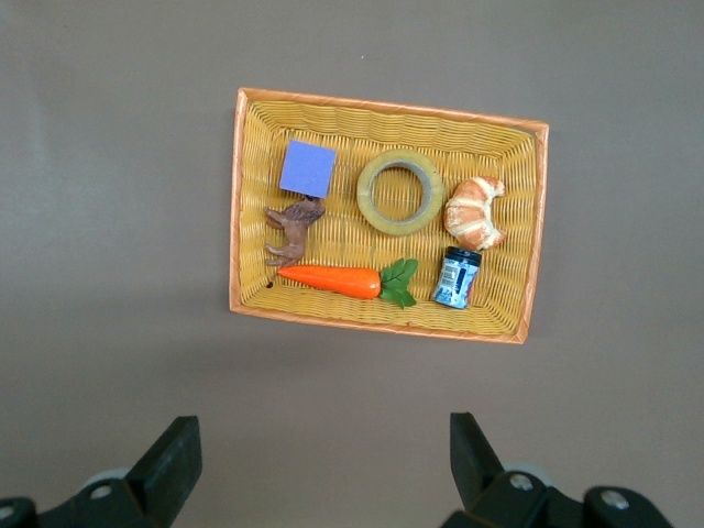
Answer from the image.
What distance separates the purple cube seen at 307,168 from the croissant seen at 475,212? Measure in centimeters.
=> Estimated: 22.4 centimeters.
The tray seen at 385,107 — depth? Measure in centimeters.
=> The camera is 51.9 centimeters from the tray seen at 385,107.
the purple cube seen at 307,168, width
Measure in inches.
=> That'd be about 2.5 inches.
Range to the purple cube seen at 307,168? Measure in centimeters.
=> Approximately 52.8 centimeters.
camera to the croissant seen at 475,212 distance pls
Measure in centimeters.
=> 55.6 centimeters or so.
